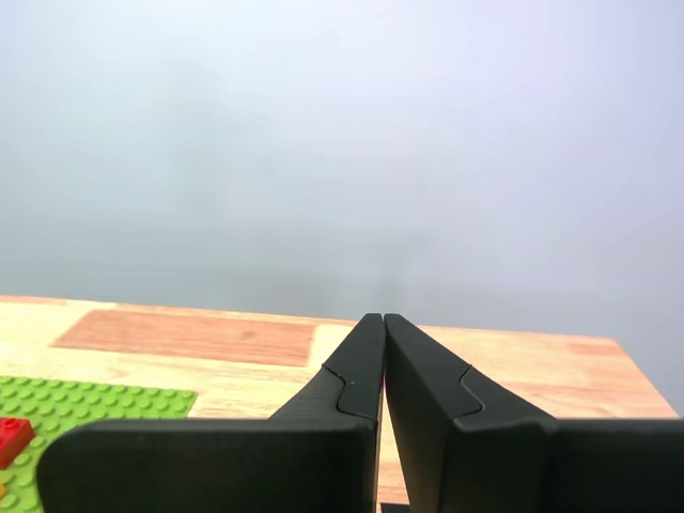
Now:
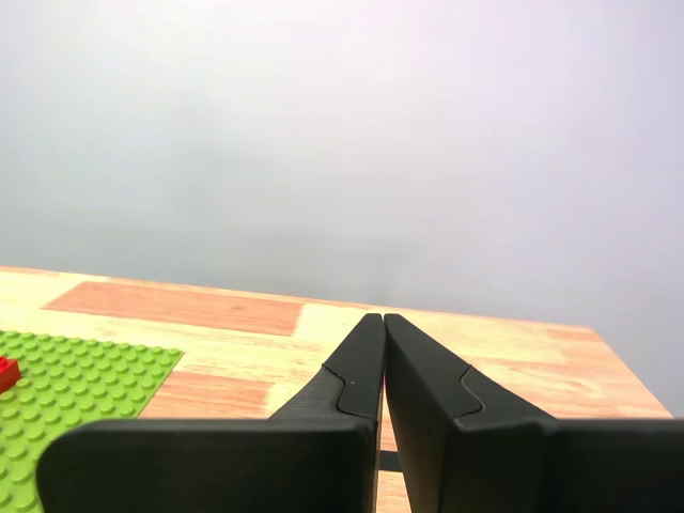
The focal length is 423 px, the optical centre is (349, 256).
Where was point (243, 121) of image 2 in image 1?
[242, 114]
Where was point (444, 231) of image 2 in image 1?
[454, 219]
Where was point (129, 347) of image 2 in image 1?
[142, 391]
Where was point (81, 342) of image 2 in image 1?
[93, 387]
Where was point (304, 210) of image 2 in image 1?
[309, 203]
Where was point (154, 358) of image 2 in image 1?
[168, 403]
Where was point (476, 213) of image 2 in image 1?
[487, 200]
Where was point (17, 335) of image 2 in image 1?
[28, 381]
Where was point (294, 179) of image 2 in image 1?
[298, 172]
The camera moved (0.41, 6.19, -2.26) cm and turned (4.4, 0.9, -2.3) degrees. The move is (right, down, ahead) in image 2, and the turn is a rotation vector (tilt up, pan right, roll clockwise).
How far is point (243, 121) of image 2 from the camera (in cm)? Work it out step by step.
In image 1: (242, 114)
Lens distortion: small
Corrected for the turn = (242, 114) rotated by (-4.4, -0.9, 2.3) degrees = (242, 145)
Disparity in y = 145 − 121 = 24 px
Pixels from centre = 145 − 256 = -111 px
Depth = (focal length × move down − pixels from centre × move ahead) / disparity = (423 × 6.19 − (-111) × (-2.26)) / 24 = (2618.37 − 250.86) / 24 = 2367.51 / 24 = 98.6 cm
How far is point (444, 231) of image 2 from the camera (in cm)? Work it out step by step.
In image 1: (454, 219)
Lens distortion: small
Corrected for the turn = (454, 219) rotated by (-4.4, -0.9, 2.3) degrees = (447, 256)
Disparity in y = 256 − 231 = 25 px
Pixels from centre = 256 − 256 = 0 px
Depth = (focal length × move down − pixels from centre × move ahead) / disparity = (423 × 6.19 − 0 × (-2.26)) / 25 = (2618.37 − 0) / 25 = 2618.37 / 25 = 104.7 cm
